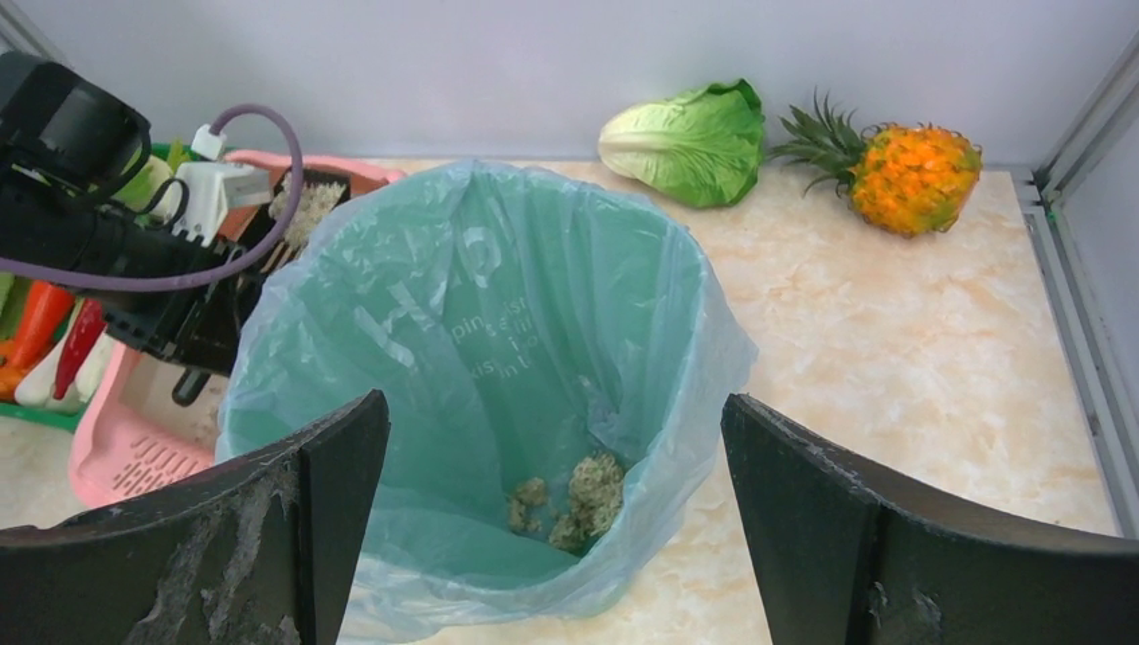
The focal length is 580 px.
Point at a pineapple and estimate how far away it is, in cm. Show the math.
Position in the image: (903, 171)
Edges: (793, 139), (967, 197)
Apparent size = sqrt((967 - 793)**2 + (197 - 139)**2) = 183 px
Physical size ~ 17.6 cm
Distance = focal length * physical size / apparent size = 580 * 17.6 / 183 = 55.8 cm
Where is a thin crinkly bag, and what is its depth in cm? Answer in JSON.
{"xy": [496, 292], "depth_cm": 38.4}
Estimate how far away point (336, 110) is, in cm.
73.4
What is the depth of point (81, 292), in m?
0.372
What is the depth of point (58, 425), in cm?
53.9
